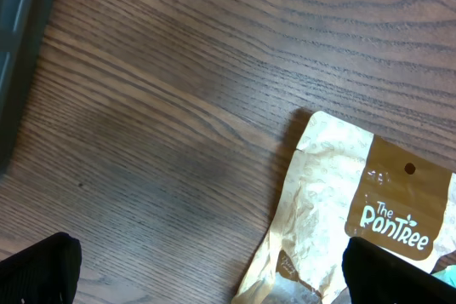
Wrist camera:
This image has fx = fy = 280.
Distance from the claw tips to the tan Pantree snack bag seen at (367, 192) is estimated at 127 mm.
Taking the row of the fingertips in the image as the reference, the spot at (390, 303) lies below it.
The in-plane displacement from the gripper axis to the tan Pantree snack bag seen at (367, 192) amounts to 100 mm right and 27 mm down.
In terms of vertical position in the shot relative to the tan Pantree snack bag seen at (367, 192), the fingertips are further down.
